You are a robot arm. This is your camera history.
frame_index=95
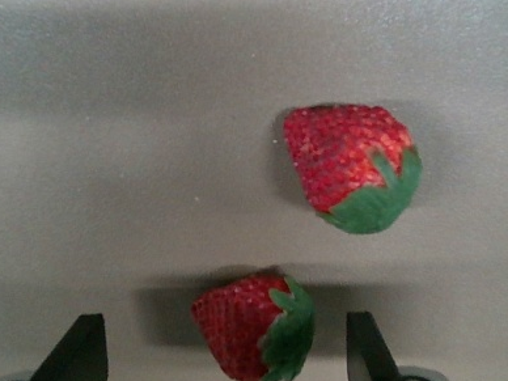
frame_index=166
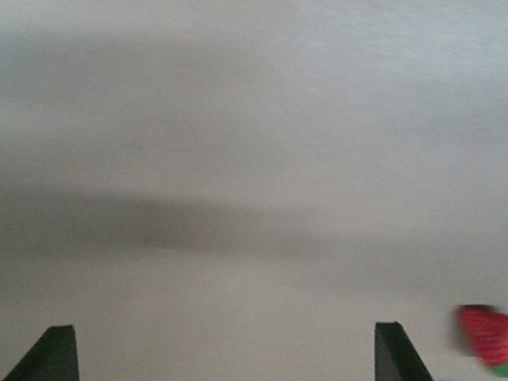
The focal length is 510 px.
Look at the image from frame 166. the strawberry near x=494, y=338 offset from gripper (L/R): Right 13 centimeters.
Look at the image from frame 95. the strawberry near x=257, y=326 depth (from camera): 14 centimeters.
